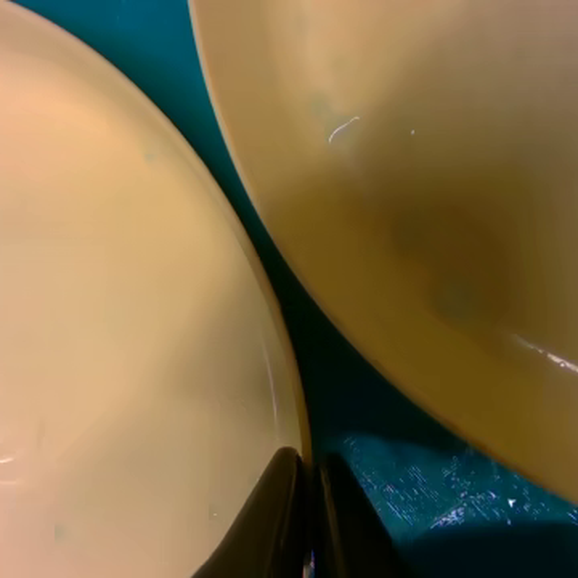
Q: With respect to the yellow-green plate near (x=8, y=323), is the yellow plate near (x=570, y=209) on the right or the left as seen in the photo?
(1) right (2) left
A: (1)
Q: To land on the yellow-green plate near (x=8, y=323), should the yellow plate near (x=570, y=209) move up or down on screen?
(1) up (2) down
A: (2)
